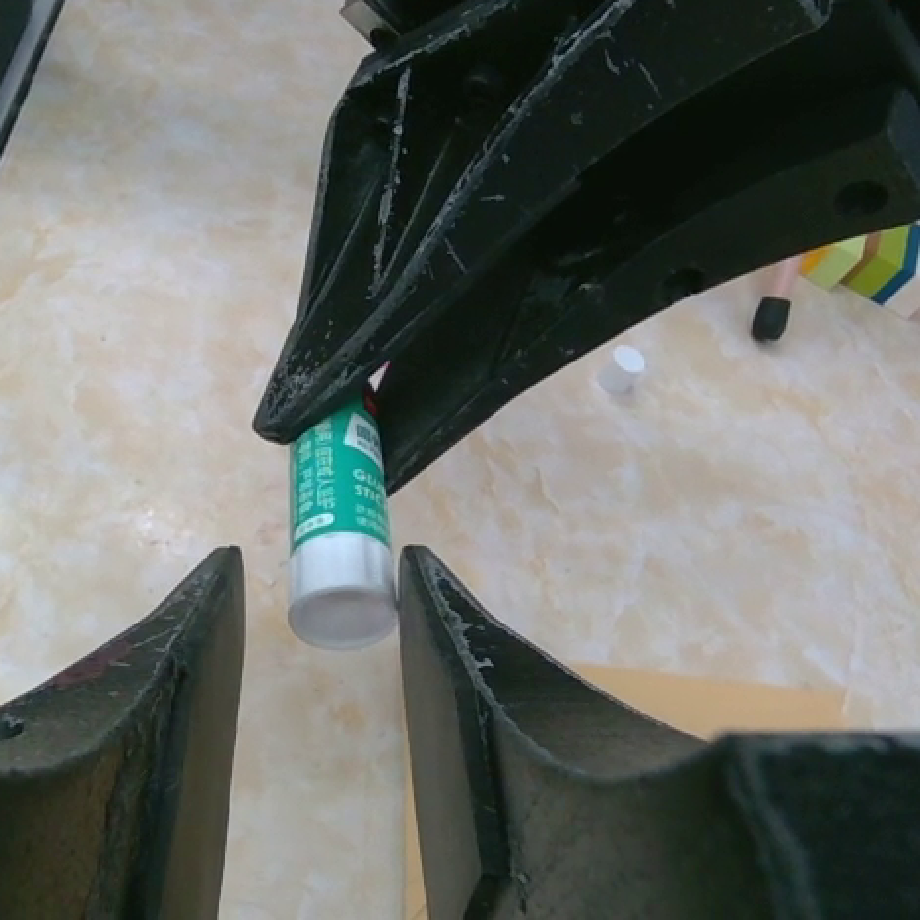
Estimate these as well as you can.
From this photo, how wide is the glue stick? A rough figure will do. 17 millimetres.
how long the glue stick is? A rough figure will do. 46 millimetres.
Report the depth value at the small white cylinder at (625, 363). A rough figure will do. 473 millimetres.
